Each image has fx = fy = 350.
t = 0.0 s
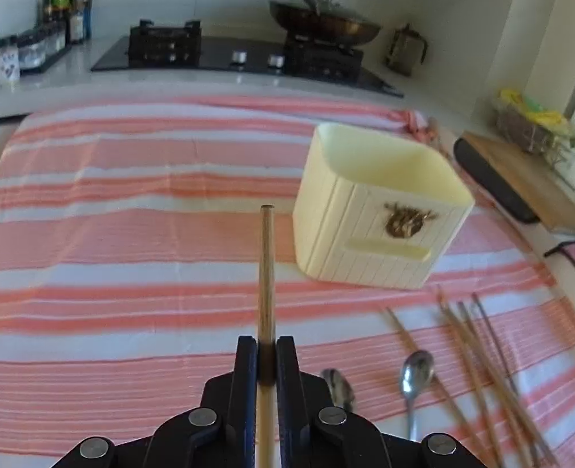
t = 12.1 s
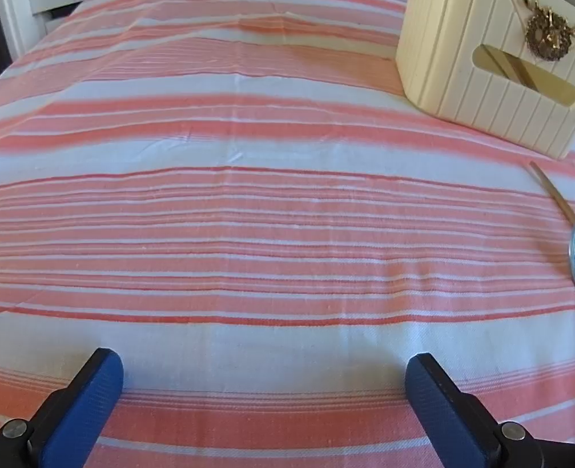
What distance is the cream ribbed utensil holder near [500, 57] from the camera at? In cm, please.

18

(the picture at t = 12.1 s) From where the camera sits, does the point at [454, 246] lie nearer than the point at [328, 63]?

Yes.

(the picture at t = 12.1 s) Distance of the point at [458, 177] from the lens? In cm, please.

18

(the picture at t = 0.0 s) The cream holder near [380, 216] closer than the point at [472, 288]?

Yes.

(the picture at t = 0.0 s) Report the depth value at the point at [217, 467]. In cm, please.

6

